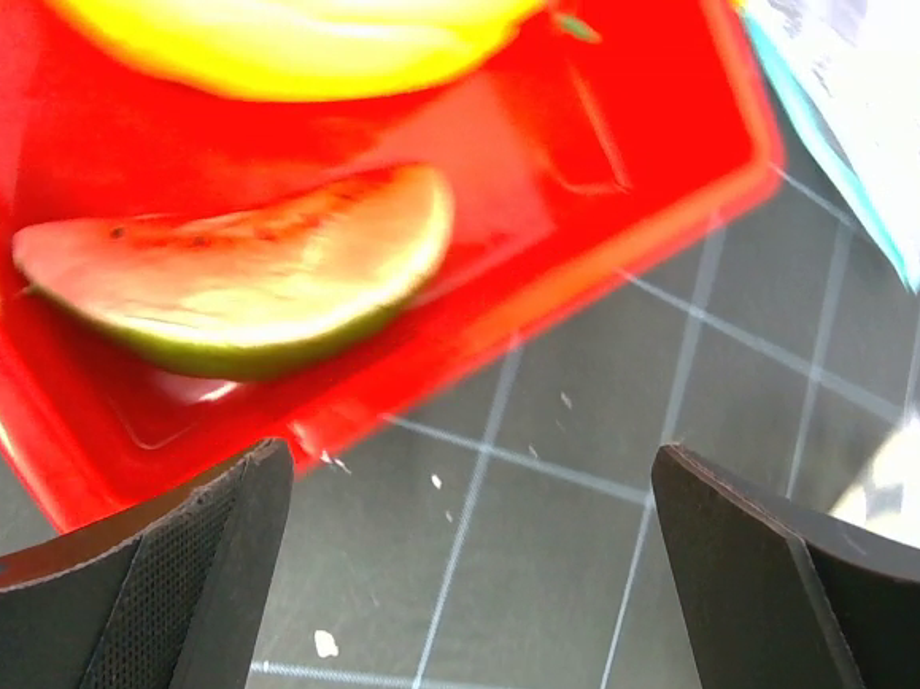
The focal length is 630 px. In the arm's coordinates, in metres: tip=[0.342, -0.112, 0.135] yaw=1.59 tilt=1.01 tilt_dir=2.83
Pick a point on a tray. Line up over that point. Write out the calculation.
Tray: at (612, 129)
Spot straight below the gripper: (336, 441)
Gap right in the image ~ 0.130 m
Gap up in the image ~ 0.154 m
Image right, in the arm's axes = (cos(yaw), sin(yaw)) = (cos(1.59), sin(1.59)) = (-0.019, 1.000)
Image up, in the arm's axes = (-sin(yaw), cos(yaw)) = (-1.000, -0.019)
Move = gap right * image right + gap up * image up = 0.130 * (-0.019, 1.000) + 0.154 * (-1.000, -0.019) = (-0.156, 0.127) m
Goal = tip + move = (0.342, -0.112) + (-0.156, 0.127) = (0.186, 0.015) m
Distance to move = sqrt((-0.156)**2 + 0.127**2) = 0.201 m
Lined up to begin with (within 0.02 m)? 0.201 >= 0.02, so no
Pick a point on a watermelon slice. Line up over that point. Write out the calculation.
Watermelon slice: at (239, 270)
Spot straight below the gripper: (336, 441)
Gap right in the image ~ -0.044 m
Gap up in the image ~ 0.059 m
Image right, in the arm's axes = (cos(yaw), sin(yaw)) = (cos(1.59), sin(1.59)) = (-0.019, 1.000)
Image up, in the arm's axes = (-sin(yaw), cos(yaw)) = (-1.000, -0.019)
Move = gap right * image right + gap up * image up = -0.044 * (-0.019, 1.000) + 0.059 * (-1.000, -0.019) = (-0.058, -0.045) m
Goal = tip + move = (0.342, -0.112) + (-0.058, -0.045) = (0.284, -0.157) m
Distance to move = sqrt((-0.058)**2 + (-0.045)**2) = 0.073 m
Lined up to begin with (within 0.02 m)? 0.073 >= 0.02, so no
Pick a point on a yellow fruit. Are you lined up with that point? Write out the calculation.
Yellow fruit: at (296, 38)
Spot straight below the gripper: (336, 441)
Gap right in the image ~ -0.033 m
Gap up in the image ~ 0.126 m
Image right, in the arm's axes = (cos(yaw), sin(yaw)) = (cos(1.59), sin(1.59)) = (-0.019, 1.000)
Image up, in the arm's axes = (-sin(yaw), cos(yaw)) = (-1.000, -0.019)
Move = gap right * image right + gap up * image up = -0.033 * (-0.019, 1.000) + 0.126 * (-1.000, -0.019) = (-0.125, -0.035) m
Goal = tip + move = (0.342, -0.112) + (-0.125, -0.035) = (0.217, -0.147) m
Distance to move = sqrt((-0.125)**2 + (-0.035)**2) = 0.130 m
Lined up (within 0.02 m)? 0.130 >= 0.02, so no
